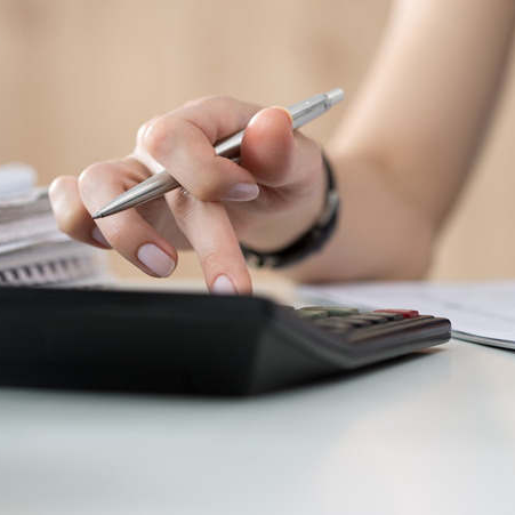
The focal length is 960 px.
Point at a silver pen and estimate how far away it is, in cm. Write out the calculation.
Location: (220, 150)
Endpoints: (93, 218), (342, 93)
Size in pixels = √((342 − 93)² + (218 − 93)²) = 279 px
Physical size ≈ 13.0 cm
Distance = focal length × physical size / size in pixels = 960 × 13.0 / 279 = 44.7 cm
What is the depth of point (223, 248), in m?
0.42
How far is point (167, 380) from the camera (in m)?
0.34
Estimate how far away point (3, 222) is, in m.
0.47
